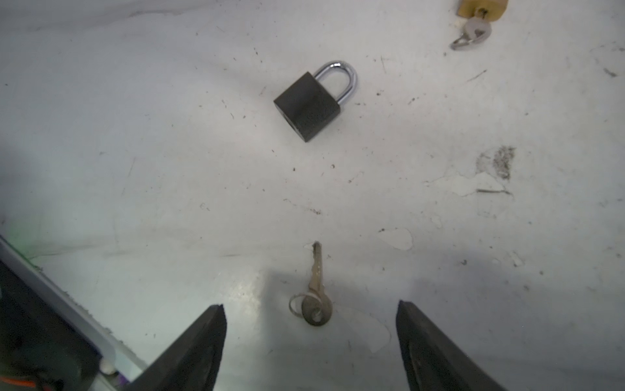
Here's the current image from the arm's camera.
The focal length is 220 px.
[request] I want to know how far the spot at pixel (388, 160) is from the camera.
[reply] approximately 12.9cm
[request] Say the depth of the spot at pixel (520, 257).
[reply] approximately 11.0cm
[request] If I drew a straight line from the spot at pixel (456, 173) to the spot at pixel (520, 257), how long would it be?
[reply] approximately 4.8cm
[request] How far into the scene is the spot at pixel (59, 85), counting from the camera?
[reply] approximately 18.1cm
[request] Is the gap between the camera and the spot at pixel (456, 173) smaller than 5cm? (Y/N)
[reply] N
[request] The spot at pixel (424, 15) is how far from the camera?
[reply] approximately 14.5cm
